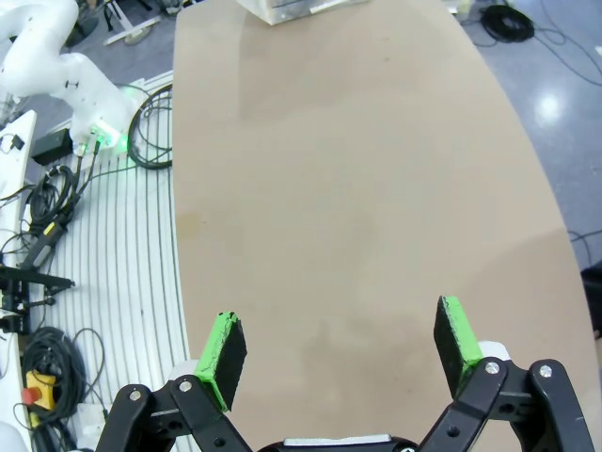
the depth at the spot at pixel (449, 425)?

~0.065 m.

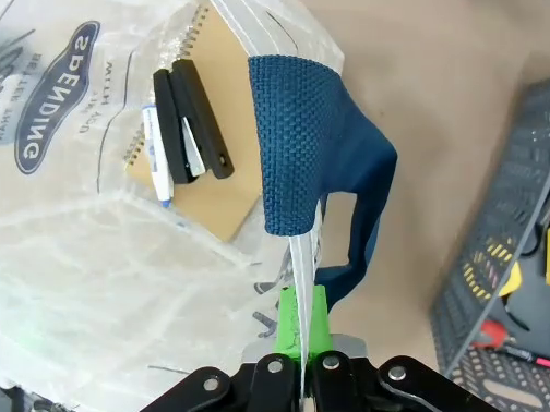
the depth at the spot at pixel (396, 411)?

~0.093 m.

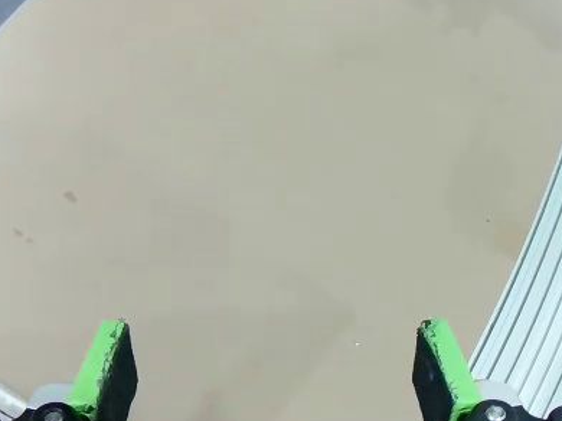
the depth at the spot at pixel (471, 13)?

~0.614 m.

